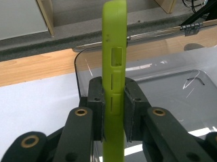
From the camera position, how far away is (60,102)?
0.254 m

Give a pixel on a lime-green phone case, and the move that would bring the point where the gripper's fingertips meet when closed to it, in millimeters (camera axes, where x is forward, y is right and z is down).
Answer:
(114,83), offset (-21, 3, -4)

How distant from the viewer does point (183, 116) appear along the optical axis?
9.30 inches

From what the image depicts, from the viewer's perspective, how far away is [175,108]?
0.803 ft

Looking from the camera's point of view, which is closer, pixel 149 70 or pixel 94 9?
pixel 149 70

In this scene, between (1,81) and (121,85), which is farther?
(1,81)

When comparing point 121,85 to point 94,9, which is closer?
point 121,85

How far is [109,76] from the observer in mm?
92

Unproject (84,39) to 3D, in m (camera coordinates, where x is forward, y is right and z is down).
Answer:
(1.349, -0.226, -0.388)

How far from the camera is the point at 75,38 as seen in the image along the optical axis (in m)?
1.363

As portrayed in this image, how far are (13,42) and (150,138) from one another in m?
1.577

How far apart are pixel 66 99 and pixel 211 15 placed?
60.25 inches

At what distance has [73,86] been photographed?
273mm

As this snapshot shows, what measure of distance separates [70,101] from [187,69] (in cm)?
22.7

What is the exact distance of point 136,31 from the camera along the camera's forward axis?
4.718 feet

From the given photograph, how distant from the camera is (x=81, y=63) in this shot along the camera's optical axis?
19.2 cm

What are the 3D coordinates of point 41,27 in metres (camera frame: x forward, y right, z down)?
(1.266, -0.607, -0.479)

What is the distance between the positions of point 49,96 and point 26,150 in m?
0.224
